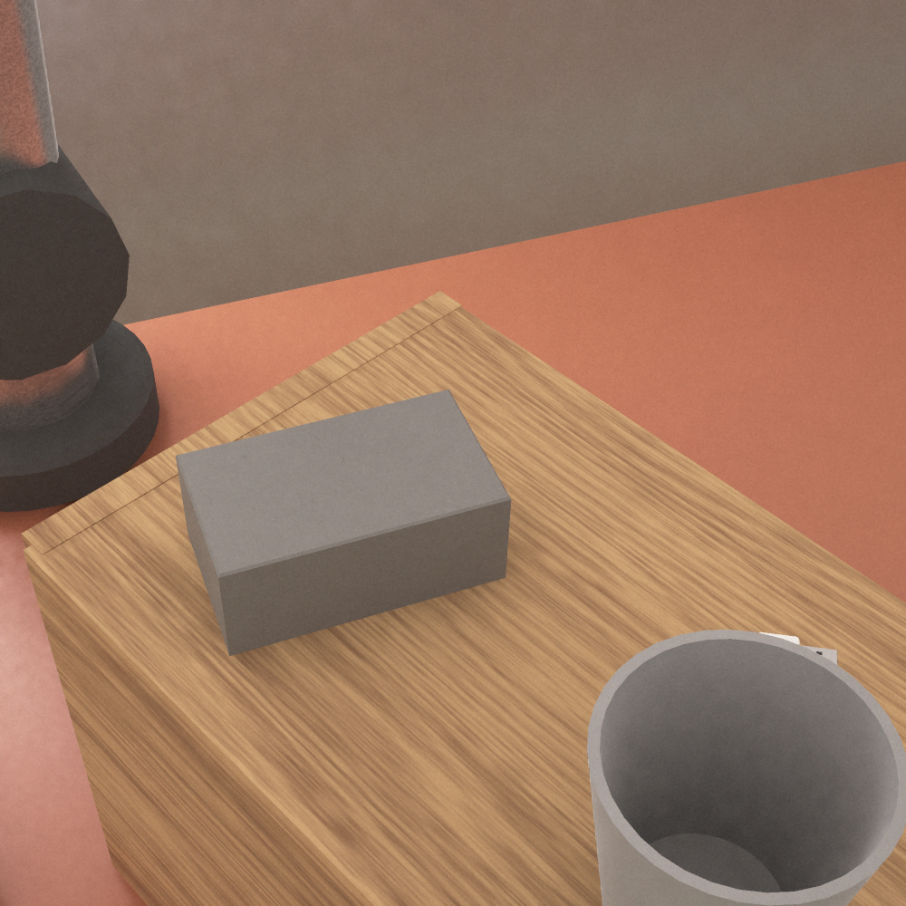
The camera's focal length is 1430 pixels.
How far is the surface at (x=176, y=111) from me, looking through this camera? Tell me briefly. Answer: About 95.0cm from the camera.
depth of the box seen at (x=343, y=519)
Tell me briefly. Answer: About 44.0cm from the camera.
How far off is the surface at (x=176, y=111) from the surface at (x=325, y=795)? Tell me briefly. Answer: About 64.3cm, straight-line.
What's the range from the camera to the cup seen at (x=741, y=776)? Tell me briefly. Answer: Its depth is about 38.9cm.
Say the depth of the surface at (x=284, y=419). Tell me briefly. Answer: About 52.9cm.
